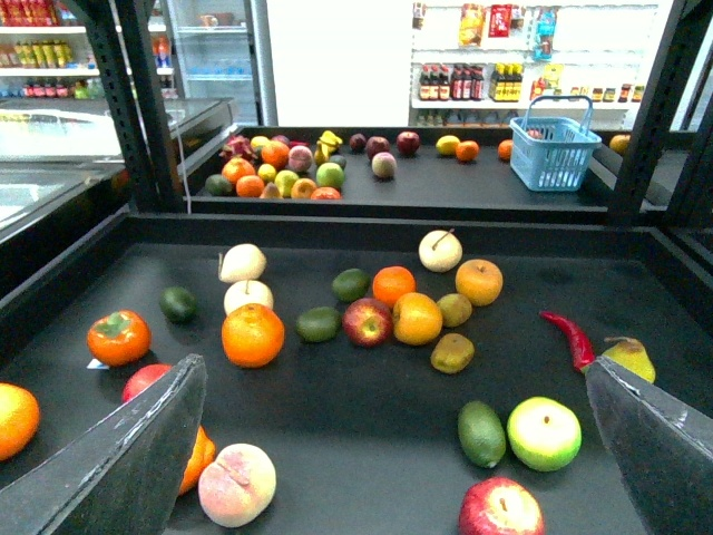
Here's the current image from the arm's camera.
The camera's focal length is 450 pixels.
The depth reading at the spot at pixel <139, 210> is 105.7 centimeters.
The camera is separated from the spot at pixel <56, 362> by 70.5 centimeters.
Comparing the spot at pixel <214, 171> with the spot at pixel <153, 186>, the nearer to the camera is the spot at pixel <153, 186>.
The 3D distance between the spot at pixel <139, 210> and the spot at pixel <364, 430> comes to 79.2 centimeters.
